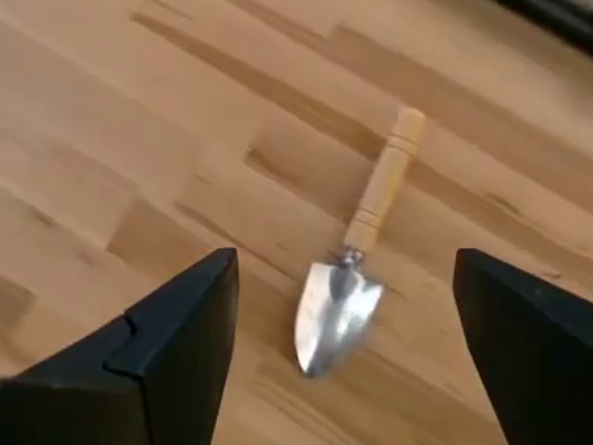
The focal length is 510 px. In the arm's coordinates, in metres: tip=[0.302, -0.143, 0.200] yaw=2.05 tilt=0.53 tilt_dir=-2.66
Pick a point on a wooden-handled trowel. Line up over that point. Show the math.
Wooden-handled trowel: at (340, 295)
Going straight down, the gripper lands at: (327, 267)
Gap right in the picture ~ 0.008 m
Gap up in the picture ~ -0.017 m
Picture right, in the arm's axes = (cos(yaw), sin(yaw)) = (cos(2.05), sin(2.05)) = (-0.461, 0.887)
Picture up, in the arm's axes = (-sin(yaw), cos(yaw)) = (-0.887, -0.461)
Move = gap right * picture right + gap up * picture up = 0.008 * (-0.461, 0.887) + (-0.017) * (-0.887, -0.461) = (0.011, 0.015) m
New position = tip + move = (0.302, -0.143) + (0.011, 0.015) = (0.313, -0.128) m
Distance to move = sqrt(0.011**2 + 0.015**2) = 0.019 m
Lined up before moving (within 0.02 m)? 0.019 < 0.02, so yes
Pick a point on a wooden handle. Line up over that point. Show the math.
Wooden handle: at (408, 131)
Going straight down, the gripper lands at: (327, 267)
Gap right in the picture ~ 0.052 m
Gap up in the picture ~ 0.085 m
Picture right, in the arm's axes = (cos(yaw), sin(yaw)) = (cos(2.05), sin(2.05)) = (-0.461, 0.887)
Picture up, in the arm's axes = (-sin(yaw), cos(yaw)) = (-0.887, -0.461)
Move = gap right * picture right + gap up * picture up = 0.052 * (-0.461, 0.887) + 0.085 * (-0.887, -0.461) = (-0.099, 0.007) m
New position = tip + move = (0.302, -0.143) + (-0.099, 0.007) = (0.203, -0.136) m
Distance to move = sqrt((-0.099)**2 + 0.007**2) = 0.099 m
Lined up before moving (within 0.02 m)? 0.099 >= 0.02, so no
